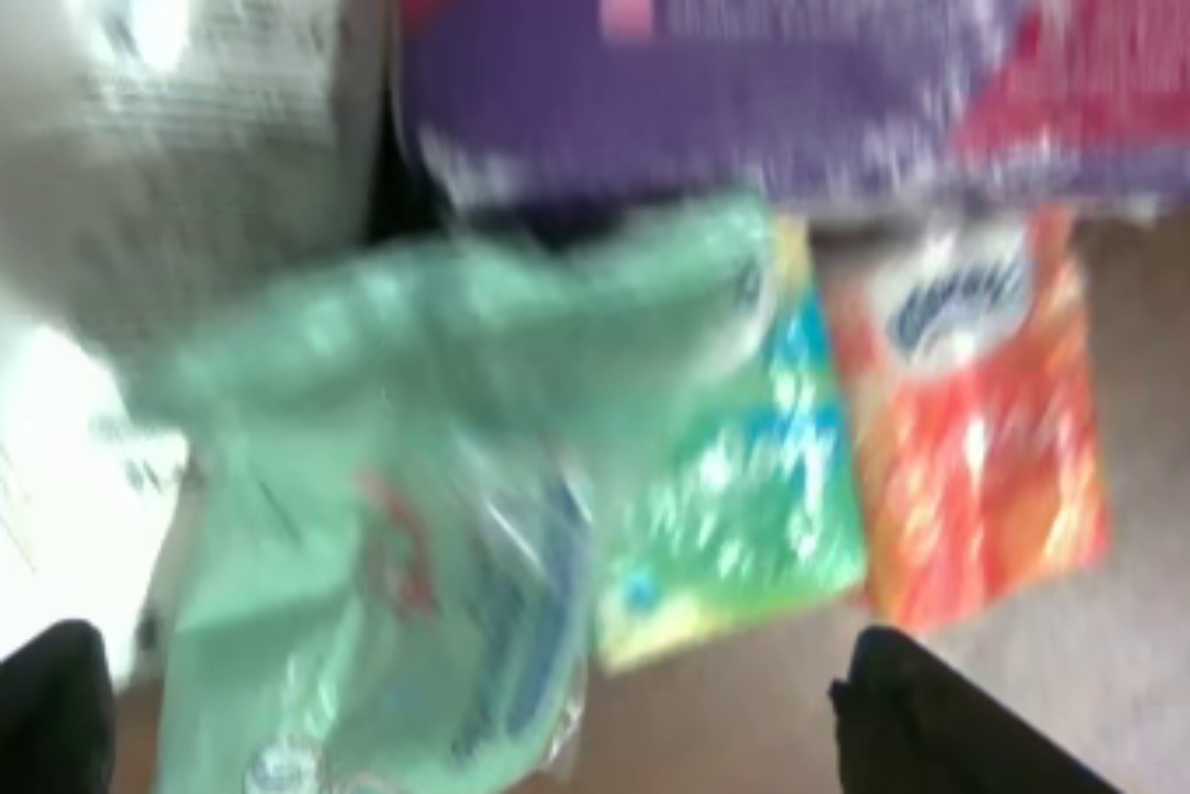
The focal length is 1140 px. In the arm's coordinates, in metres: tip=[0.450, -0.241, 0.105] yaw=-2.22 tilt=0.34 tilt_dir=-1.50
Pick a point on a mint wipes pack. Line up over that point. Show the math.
Mint wipes pack: at (435, 407)
Where the gripper would land: (365, 458)
Gap right in the image ≈ 0.009 m
Gap up in the image ≈ 0.006 m
Image right, in the arm's axes = (cos(yaw), sin(yaw)) = (cos(-2.22), sin(-2.22)) = (-0.605, -0.797)
Image up, in the arm's axes = (-sin(yaw), cos(yaw)) = (0.797, -0.605)
Move = gap right × image right + gap up × image up = 0.009 × (-0.605, -0.797) + 0.006 × (0.797, -0.605) = (-0.001, -0.011) m
New position = tip + move = (0.450, -0.241) + (-0.001, -0.011) = (0.449, -0.252) m
Length of the move = √((-0.001)² + (-0.011)²) = 0.011 m
Lined up before moving (within 0.02 m)? 0.011 < 0.02, so yes
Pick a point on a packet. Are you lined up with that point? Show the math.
Packet: at (957, 306)
Where the gripper would land: (365, 458)
Gap right in the image ≈ 0.113 m
Gap up in the image ≈ 0.005 m
Image right, in the arm's axes = (cos(yaw), sin(yaw)) = (cos(-2.22), sin(-2.22)) = (-0.605, -0.797)
Image up, in the arm's axes = (-sin(yaw), cos(yaw)) = (0.797, -0.605)
Move = gap right × image right + gap up × image up = 0.113 × (-0.605, -0.797) + 0.005 × (0.797, -0.605) = (-0.064, -0.093) m
New position = tip + move = (0.450, -0.241) + (-0.064, -0.093) = (0.386, -0.334) m
Length of the move = √((-0.064)² + (-0.093)²) = 0.113 m
Lined up (within 0.02 m)? 0.113 ≥ 0.02, so no
